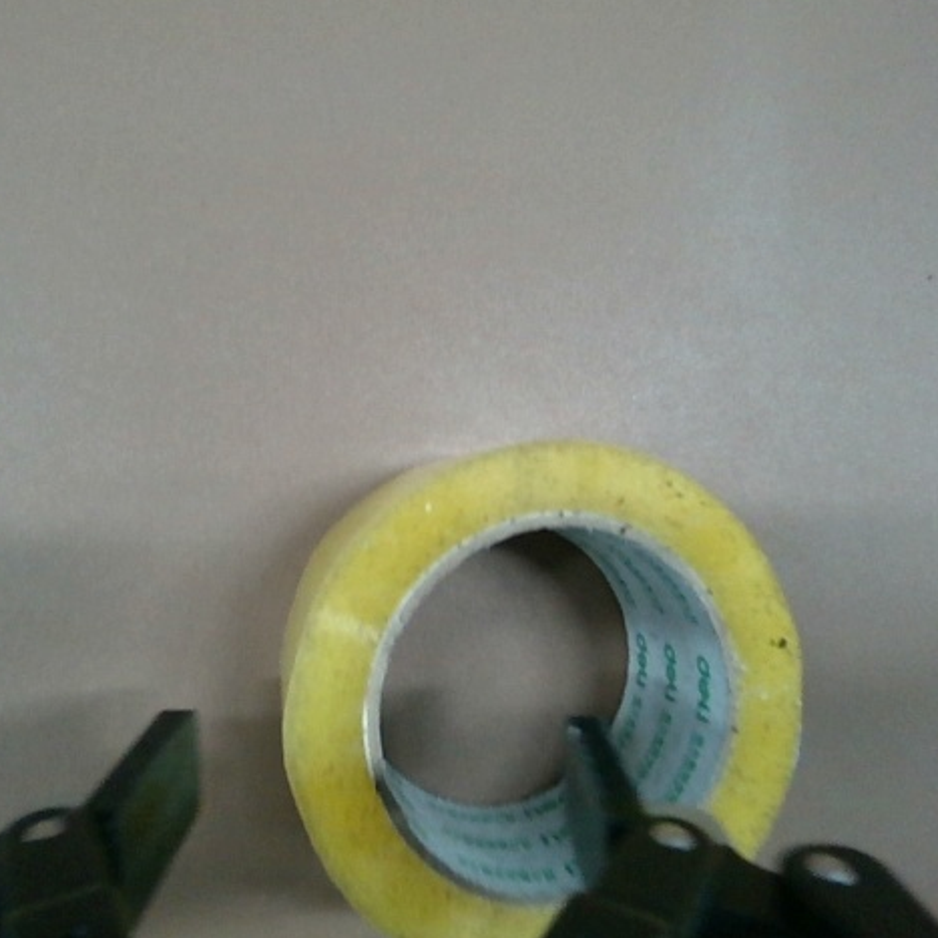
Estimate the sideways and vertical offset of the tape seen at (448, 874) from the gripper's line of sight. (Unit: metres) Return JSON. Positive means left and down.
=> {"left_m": -0.014, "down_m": 0.011}
